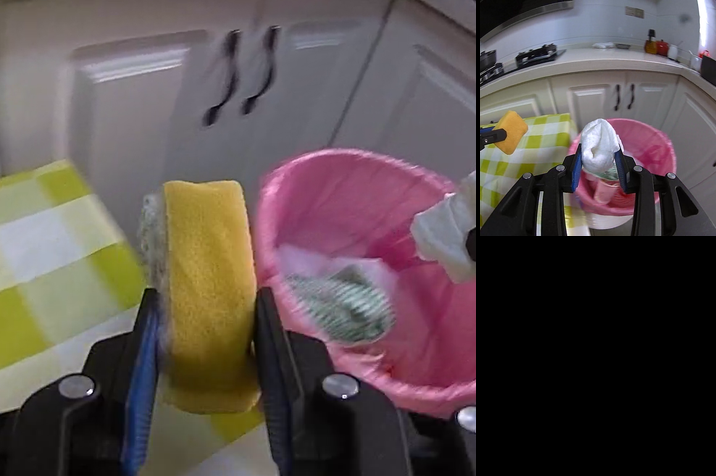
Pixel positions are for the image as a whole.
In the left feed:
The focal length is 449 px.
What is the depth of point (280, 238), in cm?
42.5
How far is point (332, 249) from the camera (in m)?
0.458
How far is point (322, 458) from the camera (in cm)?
6.5
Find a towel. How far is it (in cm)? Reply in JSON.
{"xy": [472, 217], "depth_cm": 18.6}
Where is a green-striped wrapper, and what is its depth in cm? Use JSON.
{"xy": [346, 305], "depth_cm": 31.9}
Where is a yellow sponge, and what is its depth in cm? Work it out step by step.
Position in the image: (211, 275)
Edge pixels: (167, 298), (255, 297)
Span in the image = √((255 - 167)² + (298 - 297)²) = 88 px
Real span ≈ 2.3 cm
Distance = focal length · real span / span in the image = 449 · 2.3 / 88 = 11.7 cm
